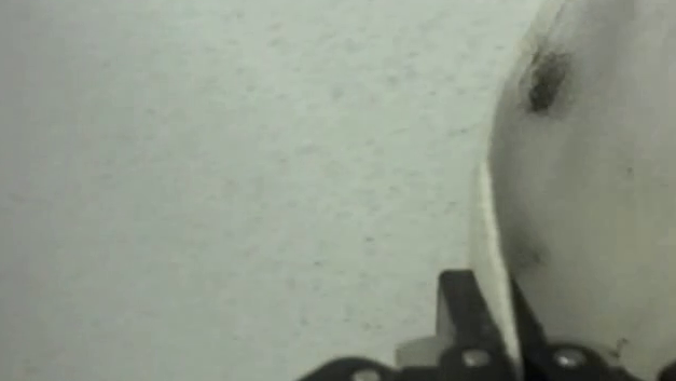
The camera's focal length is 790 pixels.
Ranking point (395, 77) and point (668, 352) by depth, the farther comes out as point (395, 77).
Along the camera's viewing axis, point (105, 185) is 42.7 cm out.
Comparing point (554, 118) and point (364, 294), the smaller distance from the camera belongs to point (554, 118).
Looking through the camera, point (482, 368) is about 12.3 cm away.
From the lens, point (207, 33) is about 36.5 cm away.
